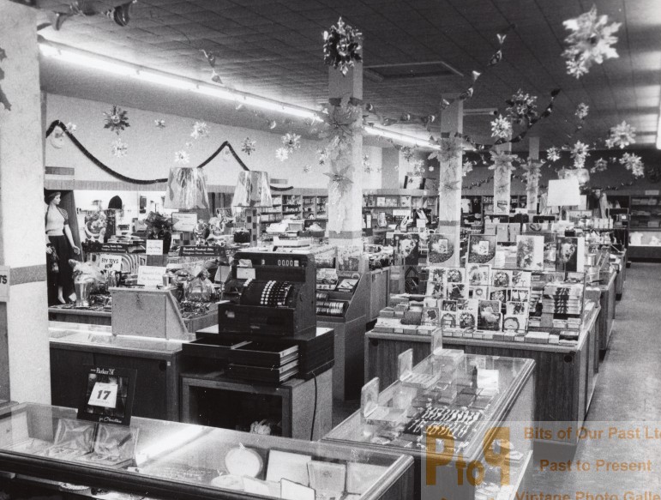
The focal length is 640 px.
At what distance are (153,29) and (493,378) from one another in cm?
691

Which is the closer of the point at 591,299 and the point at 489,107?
the point at 591,299

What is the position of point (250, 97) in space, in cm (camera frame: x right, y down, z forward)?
(-172, -330, 1387)

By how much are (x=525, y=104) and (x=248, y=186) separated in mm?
5510

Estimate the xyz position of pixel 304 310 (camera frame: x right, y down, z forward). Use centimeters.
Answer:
(-16, 37, 402)

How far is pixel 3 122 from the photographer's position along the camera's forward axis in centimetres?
313

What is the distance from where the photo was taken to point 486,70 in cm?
1117

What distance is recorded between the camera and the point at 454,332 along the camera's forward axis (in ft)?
17.6

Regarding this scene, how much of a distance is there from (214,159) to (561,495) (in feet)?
49.0

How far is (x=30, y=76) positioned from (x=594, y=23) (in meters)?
3.43

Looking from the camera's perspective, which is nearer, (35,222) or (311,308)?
(35,222)

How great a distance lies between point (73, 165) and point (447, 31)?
861 cm

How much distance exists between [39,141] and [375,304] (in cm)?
630

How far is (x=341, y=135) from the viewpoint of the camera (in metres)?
9.05

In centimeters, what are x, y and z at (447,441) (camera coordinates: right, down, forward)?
(50, 81, 272)

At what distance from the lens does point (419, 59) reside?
10198 millimetres

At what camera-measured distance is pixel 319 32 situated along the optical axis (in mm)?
8598

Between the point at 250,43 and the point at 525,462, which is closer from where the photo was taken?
the point at 525,462

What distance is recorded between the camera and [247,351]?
12.8 ft

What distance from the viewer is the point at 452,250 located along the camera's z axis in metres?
7.88

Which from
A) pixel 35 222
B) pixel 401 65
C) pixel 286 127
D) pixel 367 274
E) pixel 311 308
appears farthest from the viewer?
pixel 286 127

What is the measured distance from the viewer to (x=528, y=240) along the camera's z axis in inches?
228

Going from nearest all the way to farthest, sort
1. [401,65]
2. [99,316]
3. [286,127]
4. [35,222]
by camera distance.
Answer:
1. [35,222]
2. [99,316]
3. [401,65]
4. [286,127]
